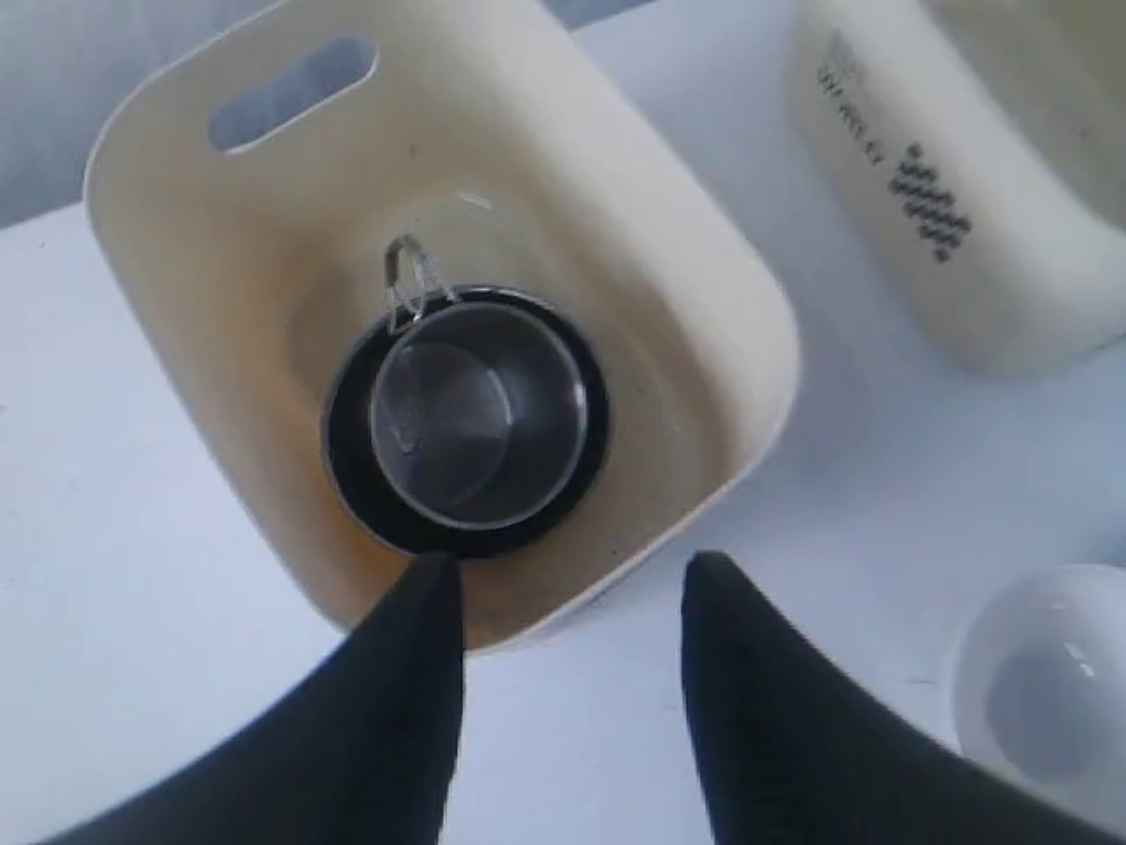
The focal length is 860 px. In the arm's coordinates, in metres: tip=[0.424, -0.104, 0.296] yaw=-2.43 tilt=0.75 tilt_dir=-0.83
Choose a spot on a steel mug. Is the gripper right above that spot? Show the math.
Steel mug: at (477, 414)
Going straight down, the gripper lands at: (581, 703)
Error right in the image: about -0.050 m
Error up in the image: about 0.132 m
Image right, in the arm's axes = (cos(yaw), sin(yaw)) = (cos(-2.43), sin(-2.43)) = (-0.757, -0.653)
Image up, in the arm's axes = (-sin(yaw), cos(yaw)) = (0.653, -0.757)
Move = error right * image right + error up * image up = -0.050 * (-0.757, -0.653) + 0.132 * (0.653, -0.757) = (0.124, -0.067) m
New position = tip + move = (0.424, -0.104) + (0.124, -0.067) = (0.548, -0.171) m
Length of the move = sqrt(0.124^2 + (-0.067)^2) = 0.141 m
Lined up (within 0.02 m)? 0.141 >= 0.02, so no
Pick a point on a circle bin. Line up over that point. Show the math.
Circle bin: at (748, 337)
Going straight down, the gripper lands at: (581, 703)
Error right in the image: about 0.063 m
Error up in the image: about 0.121 m
Image right, in the arm's axes = (cos(yaw), sin(yaw)) = (cos(-2.43), sin(-2.43)) = (-0.757, -0.653)
Image up, in the arm's axes = (-sin(yaw), cos(yaw)) = (0.653, -0.757)
Move = error right * image right + error up * image up = 0.063 * (-0.757, -0.653) + 0.121 * (0.653, -0.757) = (0.031, -0.133) m
New position = tip + move = (0.424, -0.104) + (0.031, -0.133) = (0.455, -0.237) m
Length of the move = sqrt(0.031^2 + (-0.133)^2) = 0.137 m
Lined up already (within 0.02 m)? 0.137 >= 0.02, so no
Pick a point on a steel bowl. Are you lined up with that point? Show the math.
Steel bowl: at (354, 484)
Going straight down, the gripper lands at: (581, 703)
Error right in the image: about -0.097 m
Error up in the image: about 0.086 m
Image right, in the arm's axes = (cos(yaw), sin(yaw)) = (cos(-2.43), sin(-2.43)) = (-0.757, -0.653)
Image up, in the arm's axes = (-sin(yaw), cos(yaw)) = (0.653, -0.757)
Move = error right * image right + error up * image up = -0.097 * (-0.757, -0.653) + 0.086 * (0.653, -0.757) = (0.130, -0.002) m
New position = tip + move = (0.424, -0.104) + (0.130, -0.002) = (0.554, -0.106) m
Length of the move = sqrt(0.130^2 + (-0.002)^2) = 0.130 m
Lined up (within 0.02 m)? 0.130 >= 0.02, so no
